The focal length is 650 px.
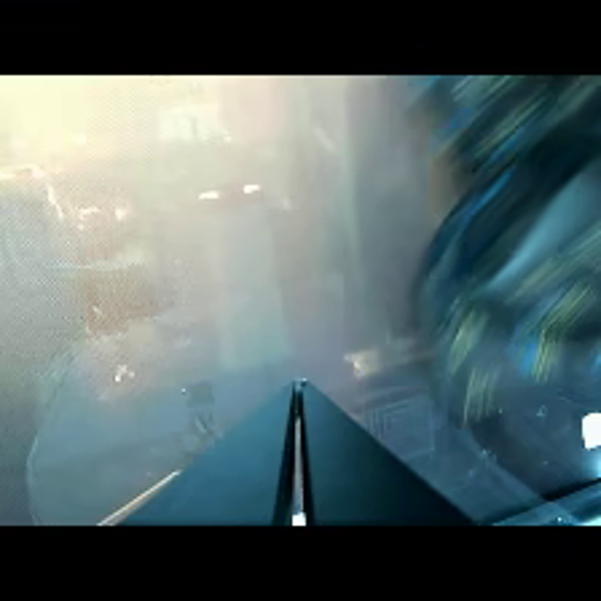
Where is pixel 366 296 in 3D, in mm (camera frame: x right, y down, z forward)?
(44, -7, 331)

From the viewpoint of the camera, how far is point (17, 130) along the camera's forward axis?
0.258 meters

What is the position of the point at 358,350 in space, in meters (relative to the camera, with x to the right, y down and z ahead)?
(0.041, 0.020, 0.336)

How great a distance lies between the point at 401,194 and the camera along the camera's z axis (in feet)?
1.078

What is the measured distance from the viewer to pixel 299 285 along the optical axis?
0.316 meters

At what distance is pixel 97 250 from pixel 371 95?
15.0 centimetres

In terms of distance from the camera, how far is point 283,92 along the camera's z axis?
11.63 inches

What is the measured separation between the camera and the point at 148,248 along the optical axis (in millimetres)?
285

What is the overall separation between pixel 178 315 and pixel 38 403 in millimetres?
71

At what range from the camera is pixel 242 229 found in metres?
0.301

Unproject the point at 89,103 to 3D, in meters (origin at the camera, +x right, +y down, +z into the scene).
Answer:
(-0.078, -0.086, 0.266)

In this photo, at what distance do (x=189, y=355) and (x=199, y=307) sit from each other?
0.023 meters

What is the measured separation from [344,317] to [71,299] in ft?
0.438

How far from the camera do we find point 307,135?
304 mm

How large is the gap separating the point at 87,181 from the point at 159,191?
3.1 cm

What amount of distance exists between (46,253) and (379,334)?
6.65 inches

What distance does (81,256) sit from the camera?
275 mm

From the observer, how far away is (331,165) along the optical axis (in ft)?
1.023
